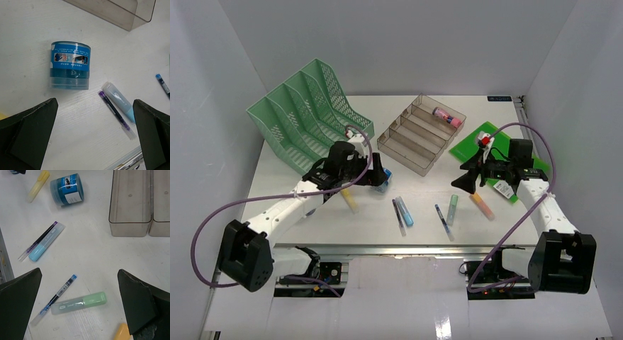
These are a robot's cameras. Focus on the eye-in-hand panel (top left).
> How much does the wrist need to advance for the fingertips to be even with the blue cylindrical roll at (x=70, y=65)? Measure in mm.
roughly 68 mm
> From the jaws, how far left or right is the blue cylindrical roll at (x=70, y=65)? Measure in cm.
4 cm to the left
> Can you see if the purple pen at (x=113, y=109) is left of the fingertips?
no
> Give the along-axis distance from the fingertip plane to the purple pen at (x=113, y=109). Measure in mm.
roughly 67 mm
